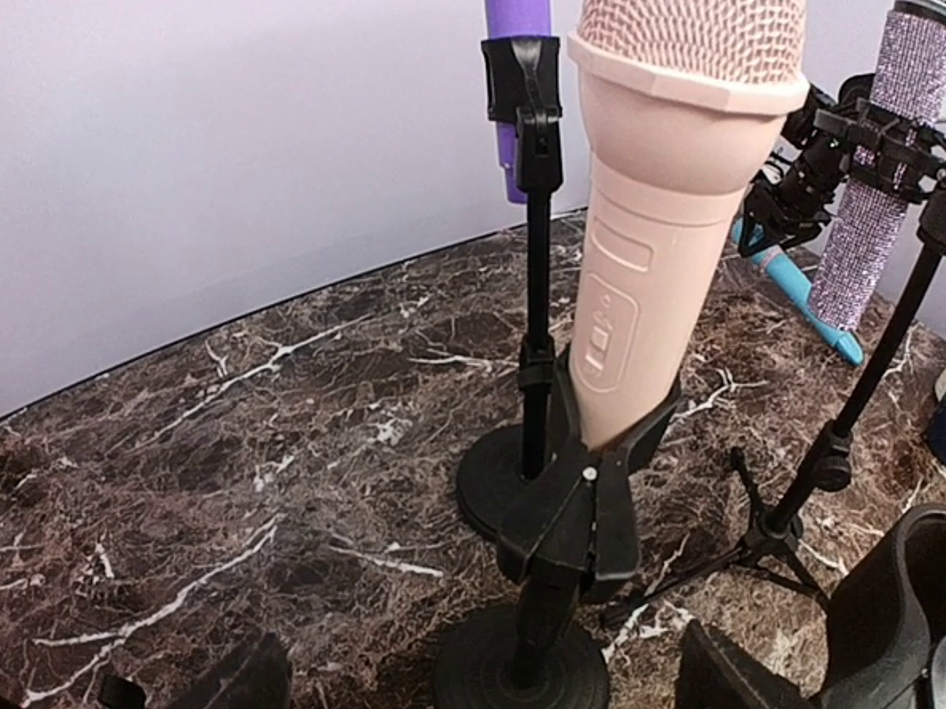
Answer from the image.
To touch the purple microphone at column 518, row 13 and then the beige microphone at column 691, row 74, should the gripper travel to the right or left?
Right.
Suppose the camera were aimed squarely at the purple microphone at column 518, row 13. Which way, right or left, should it pan to center the beige microphone at column 691, row 74?
Right.
Moving straight from the camera at a steady speed, which of the purple microphone at column 518, row 13 or the beige microphone at column 691, row 74 would be reached later?
The purple microphone.
Raising the minimum range of a depth filter until one of the beige microphone at column 691, row 74 or the purple microphone at column 518, row 13 is dropped, which goes first?
The beige microphone.
